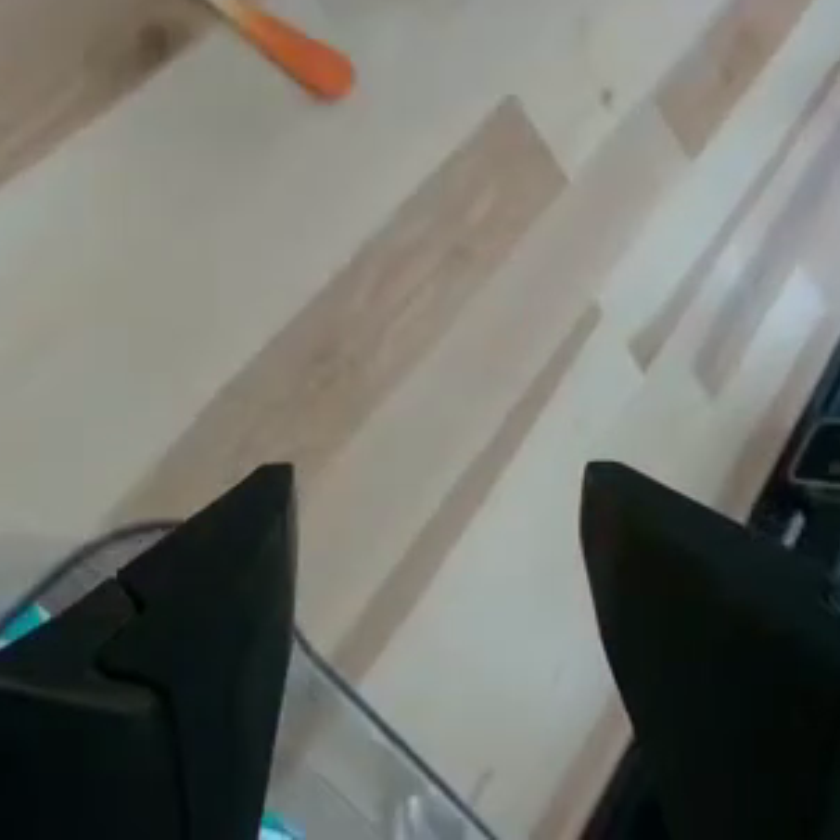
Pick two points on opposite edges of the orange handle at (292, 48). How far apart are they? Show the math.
Real size ≈ 4.7 cm
Opposite edges: (237, 9), (348, 88)
Apparent size = √((348 - 237)² + (88 - 9)²) = 136 px
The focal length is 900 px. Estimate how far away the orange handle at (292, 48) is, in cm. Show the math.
Distance from the camera = focal length × real size / apparent size = 900 × 4.7 / 136 = 31.1 cm
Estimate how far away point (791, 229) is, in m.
0.474
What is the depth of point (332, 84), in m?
0.321
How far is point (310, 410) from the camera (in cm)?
30.6
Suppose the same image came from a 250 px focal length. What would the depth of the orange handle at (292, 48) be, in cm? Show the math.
Distance from the camera = focal length × real size / apparent size = 250 × 4.7 / 136 = 8.6 cm
